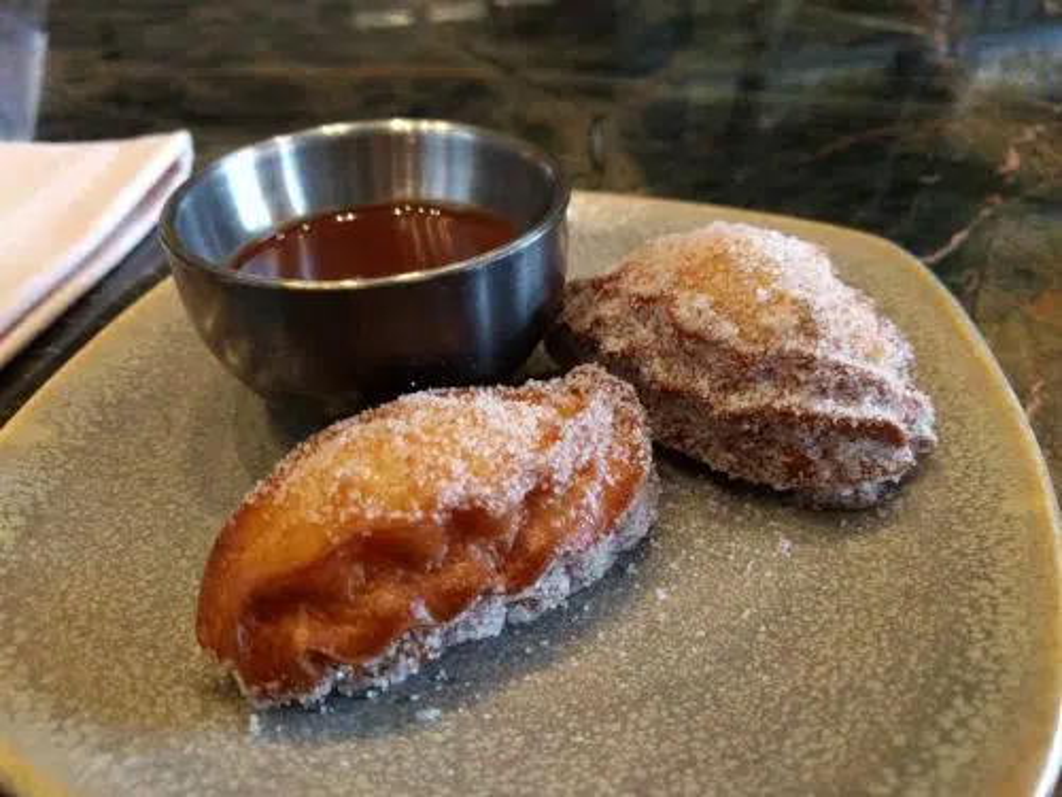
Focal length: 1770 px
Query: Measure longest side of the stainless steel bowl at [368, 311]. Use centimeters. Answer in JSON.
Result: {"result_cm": 7.1}
